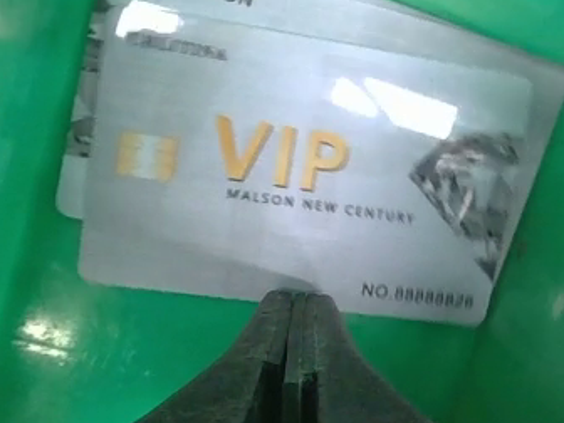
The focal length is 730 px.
**Question:** Distance, the credit cards @ 319,170 to the surface at 289,34, in metres? Just the number.
**Answer:** 0.027

**Question:** how far apart the surface at 178,96 and the surface at 511,172
(in metres) Just the number.
**Answer:** 0.069

**Question:** What's the range from the camera to the credit cards @ 319,170, in metres? Just the number.
**Answer:** 0.146

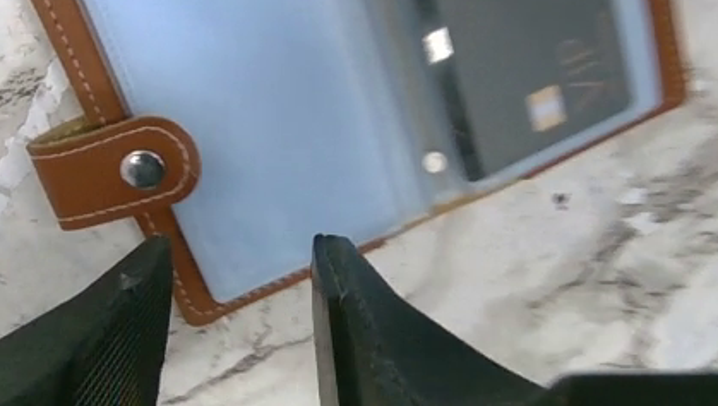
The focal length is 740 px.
**Question:** Distance, the surface at 545,67 to the card holder @ 230,64, in metres? Just the number.
**Answer:** 0.085

**Question:** how far apart the surface at 302,110 and the surface at 110,370
(in metres) Just the number.
**Answer:** 0.104

**Question:** What's the range from the camera to the card holder @ 230,64, in metres? Just the number.
**Answer:** 0.175

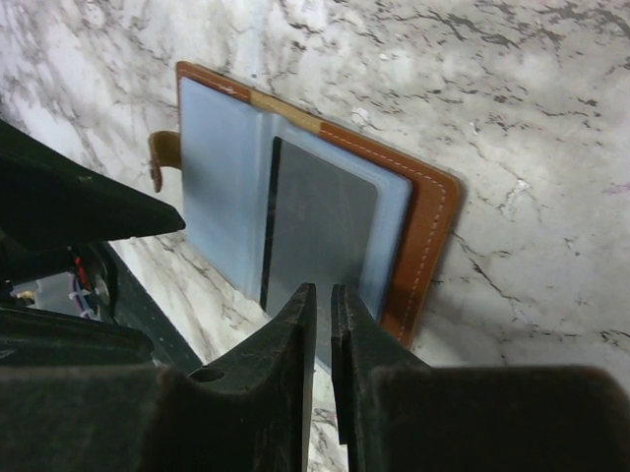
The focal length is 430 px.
**Question:** Distance, the marble table @ 565,147 to the wallet @ 432,210, in metres? Just the number.
**Answer:** 0.041

**Question:** how far apart the surface at 477,438 and the dark card @ 319,216
(in metres) Just the number.
**Answer:** 0.137

**Question:** What's the range from the camera to the dark card @ 319,216, in metres? Just the number.
**Answer:** 0.164

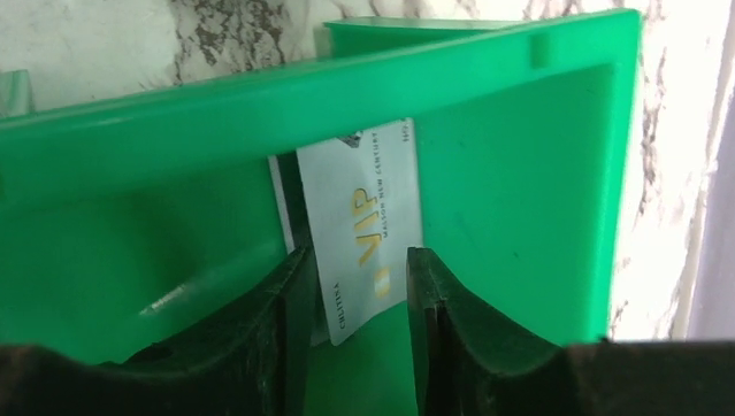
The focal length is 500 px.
**Question:** Distance, the surface at 485,195 to the white VIP card @ 359,231, in metres? Just the number.
**Answer:** 0.045

**Question:** how far apart the surface at 574,139 and the surface at 664,118
(in metres) Just the number.
**Answer:** 0.204

**Question:** What's the range from the camera to the surface at 664,118, in metres? Just the number.
**Answer:** 0.285

